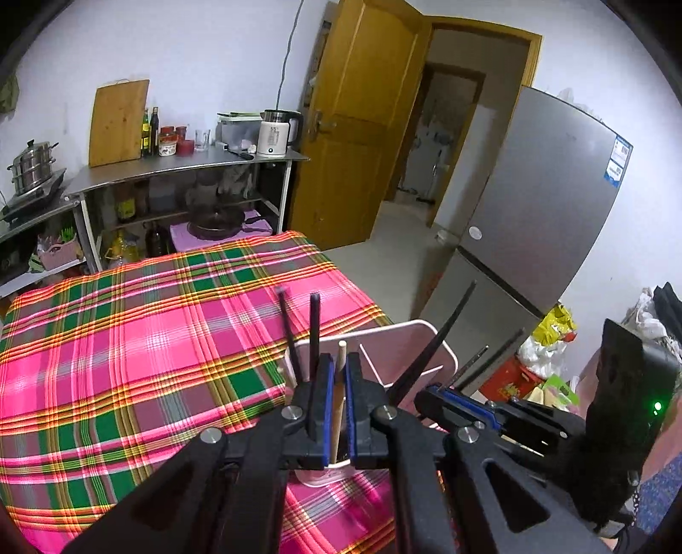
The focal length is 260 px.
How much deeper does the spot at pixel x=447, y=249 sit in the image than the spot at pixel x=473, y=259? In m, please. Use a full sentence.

Relative to the camera, the spot at pixel x=447, y=249 is deeper than the spot at pixel x=473, y=259 by 1.56 metres.

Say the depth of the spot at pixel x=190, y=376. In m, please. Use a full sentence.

Looking through the camera, the spot at pixel x=190, y=376 is about 0.28 metres away.

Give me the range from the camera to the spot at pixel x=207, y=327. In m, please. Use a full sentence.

Relative to the camera, the spot at pixel x=207, y=327 sits at a depth of 0.35 metres.

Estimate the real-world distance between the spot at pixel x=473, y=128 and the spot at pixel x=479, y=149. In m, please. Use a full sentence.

The 3D distance between the spot at pixel x=473, y=128 and the spot at pixel x=479, y=149 comes to 0.24 metres.

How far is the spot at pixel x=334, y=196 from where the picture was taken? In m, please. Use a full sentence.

Looking through the camera, the spot at pixel x=334, y=196 is about 1.63 metres away.

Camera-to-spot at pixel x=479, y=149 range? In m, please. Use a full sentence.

The spot at pixel x=479, y=149 lies at roughly 2.08 metres from the camera.

